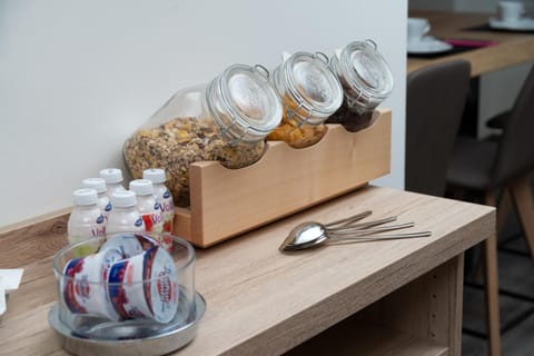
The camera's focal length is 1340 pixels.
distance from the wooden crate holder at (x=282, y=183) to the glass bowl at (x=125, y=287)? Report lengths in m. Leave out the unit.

0.44

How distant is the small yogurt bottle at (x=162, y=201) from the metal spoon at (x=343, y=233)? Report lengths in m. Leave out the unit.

0.24

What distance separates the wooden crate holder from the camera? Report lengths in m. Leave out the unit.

1.78

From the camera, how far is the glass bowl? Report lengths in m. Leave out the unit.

1.40

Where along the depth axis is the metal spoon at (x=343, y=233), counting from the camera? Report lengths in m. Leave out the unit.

1.74

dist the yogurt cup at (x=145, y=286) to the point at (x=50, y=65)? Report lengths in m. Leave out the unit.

0.42

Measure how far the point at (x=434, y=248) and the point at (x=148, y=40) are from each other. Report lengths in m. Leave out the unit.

0.47

